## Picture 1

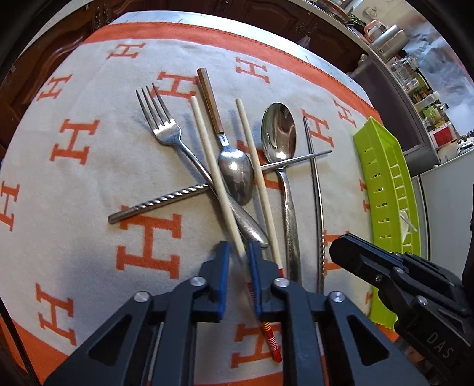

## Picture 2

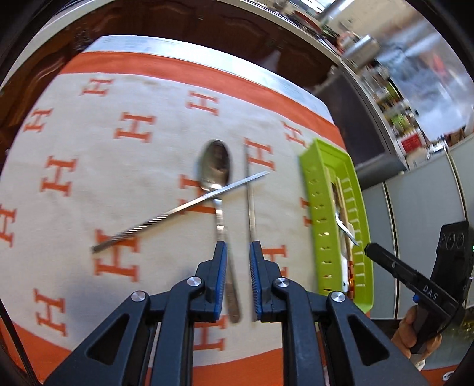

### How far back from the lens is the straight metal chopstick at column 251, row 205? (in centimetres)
Estimated at 22 centimeters.

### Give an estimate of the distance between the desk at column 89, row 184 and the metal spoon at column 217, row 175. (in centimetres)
That's roughly 14 centimeters.

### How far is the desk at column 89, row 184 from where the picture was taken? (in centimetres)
I'd say 14 centimeters.

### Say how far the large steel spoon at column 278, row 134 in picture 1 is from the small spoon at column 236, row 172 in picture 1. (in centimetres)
Somewhere around 5 centimeters.

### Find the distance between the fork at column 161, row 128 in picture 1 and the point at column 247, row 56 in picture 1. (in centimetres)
Roughly 18 centimeters in a straight line.

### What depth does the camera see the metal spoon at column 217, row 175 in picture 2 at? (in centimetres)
The camera is 20 centimeters from the metal spoon at column 217, row 175 in picture 2.

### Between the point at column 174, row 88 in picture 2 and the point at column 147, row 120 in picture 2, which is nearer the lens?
Pretty sure it's the point at column 147, row 120 in picture 2.

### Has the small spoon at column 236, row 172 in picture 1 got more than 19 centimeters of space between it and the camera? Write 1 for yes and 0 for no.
0

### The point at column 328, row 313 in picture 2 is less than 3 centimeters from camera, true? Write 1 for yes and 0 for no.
0

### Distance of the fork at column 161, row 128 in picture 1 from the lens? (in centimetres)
13 centimeters, roughly.

